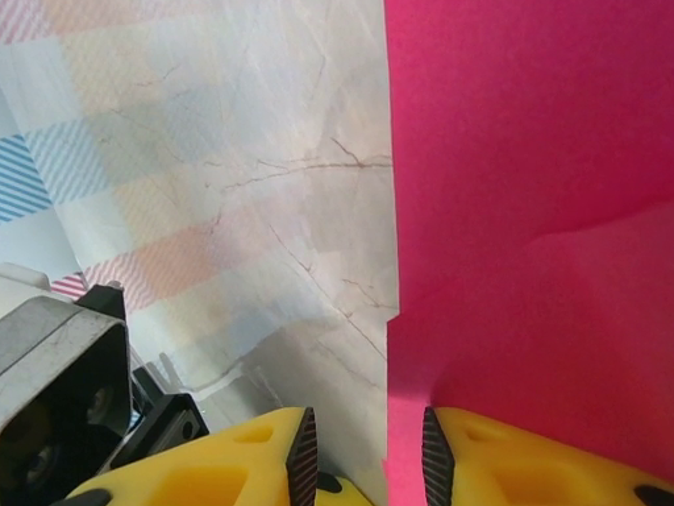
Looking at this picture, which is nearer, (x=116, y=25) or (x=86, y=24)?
(x=116, y=25)

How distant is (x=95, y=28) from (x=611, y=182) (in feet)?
0.594

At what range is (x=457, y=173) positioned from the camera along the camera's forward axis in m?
0.068

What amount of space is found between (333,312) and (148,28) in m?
0.091

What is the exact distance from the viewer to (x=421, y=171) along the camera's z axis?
7.3 cm

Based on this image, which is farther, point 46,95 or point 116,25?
point 46,95

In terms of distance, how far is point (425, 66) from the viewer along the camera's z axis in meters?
0.065

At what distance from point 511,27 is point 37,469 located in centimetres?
12.3

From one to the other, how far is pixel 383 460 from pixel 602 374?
0.266 ft

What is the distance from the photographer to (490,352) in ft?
0.250

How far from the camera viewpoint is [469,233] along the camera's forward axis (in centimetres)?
7.0

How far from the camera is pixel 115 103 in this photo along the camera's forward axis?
0.195 metres

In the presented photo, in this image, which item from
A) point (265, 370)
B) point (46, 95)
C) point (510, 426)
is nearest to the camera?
point (510, 426)

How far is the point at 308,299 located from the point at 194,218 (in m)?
0.067

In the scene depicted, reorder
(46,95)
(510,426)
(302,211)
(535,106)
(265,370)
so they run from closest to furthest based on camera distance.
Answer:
(535,106), (510,426), (302,211), (265,370), (46,95)

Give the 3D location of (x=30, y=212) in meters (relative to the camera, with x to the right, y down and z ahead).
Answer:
(-0.338, -0.045, 0.583)

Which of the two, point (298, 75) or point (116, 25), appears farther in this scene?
point (116, 25)

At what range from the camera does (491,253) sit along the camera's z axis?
6.9 centimetres

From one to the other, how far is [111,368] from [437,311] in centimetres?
8.9

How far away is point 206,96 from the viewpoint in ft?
0.414

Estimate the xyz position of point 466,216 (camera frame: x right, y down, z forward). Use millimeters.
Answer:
(18, -5, 69)

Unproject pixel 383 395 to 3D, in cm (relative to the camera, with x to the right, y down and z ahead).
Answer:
(1.1, 3.2, 11.6)

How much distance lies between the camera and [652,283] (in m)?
0.053
